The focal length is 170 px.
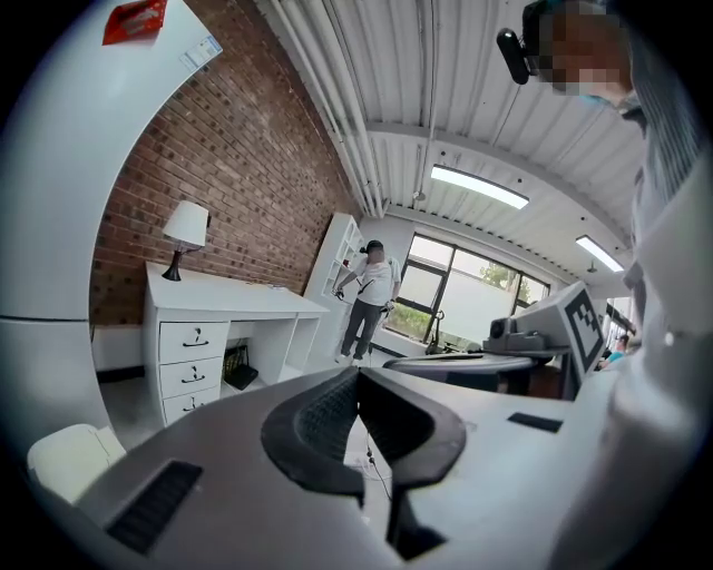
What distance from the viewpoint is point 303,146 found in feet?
4.41

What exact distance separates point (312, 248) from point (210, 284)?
1523 millimetres

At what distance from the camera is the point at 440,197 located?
2540 millimetres

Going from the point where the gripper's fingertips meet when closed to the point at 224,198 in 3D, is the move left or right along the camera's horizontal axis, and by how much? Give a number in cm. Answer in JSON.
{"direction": "left", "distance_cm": 91.1}

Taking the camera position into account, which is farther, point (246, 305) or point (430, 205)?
point (430, 205)

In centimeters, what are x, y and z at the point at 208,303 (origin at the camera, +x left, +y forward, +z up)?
(60.1, 56.2, -7.2)

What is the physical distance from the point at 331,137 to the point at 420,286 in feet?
10.18

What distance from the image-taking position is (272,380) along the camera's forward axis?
117.7 cm

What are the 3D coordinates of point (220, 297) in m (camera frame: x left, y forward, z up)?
(0.651, 0.682, -0.058)

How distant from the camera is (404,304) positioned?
3.54 m

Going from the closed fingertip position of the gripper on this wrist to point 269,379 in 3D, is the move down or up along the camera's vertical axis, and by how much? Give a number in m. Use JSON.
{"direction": "down", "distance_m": 0.711}

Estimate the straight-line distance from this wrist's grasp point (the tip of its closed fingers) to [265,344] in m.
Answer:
1.41

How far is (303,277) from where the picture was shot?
2.24 meters

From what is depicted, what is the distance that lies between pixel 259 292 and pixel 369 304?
1.47m

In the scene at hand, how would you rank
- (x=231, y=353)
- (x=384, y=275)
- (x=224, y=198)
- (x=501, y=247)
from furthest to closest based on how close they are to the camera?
(x=501, y=247), (x=384, y=275), (x=231, y=353), (x=224, y=198)

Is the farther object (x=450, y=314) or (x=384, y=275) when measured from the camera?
(x=450, y=314)

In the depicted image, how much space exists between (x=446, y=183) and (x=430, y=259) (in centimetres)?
168.6

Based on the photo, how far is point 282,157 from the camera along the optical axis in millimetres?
1198

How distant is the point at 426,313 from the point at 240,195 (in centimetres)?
360.0

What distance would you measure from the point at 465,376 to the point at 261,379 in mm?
1596

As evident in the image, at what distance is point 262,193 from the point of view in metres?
1.19

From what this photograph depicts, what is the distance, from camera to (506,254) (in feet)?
9.56

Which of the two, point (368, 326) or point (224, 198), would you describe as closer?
point (224, 198)

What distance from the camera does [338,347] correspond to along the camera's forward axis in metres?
2.58

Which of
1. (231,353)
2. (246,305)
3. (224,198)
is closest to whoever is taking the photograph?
(246,305)

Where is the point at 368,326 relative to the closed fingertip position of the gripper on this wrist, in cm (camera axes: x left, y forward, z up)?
(-16.8, 221.2, -52.3)

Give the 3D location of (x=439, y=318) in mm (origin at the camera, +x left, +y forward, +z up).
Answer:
(-1444, 2705, -573)
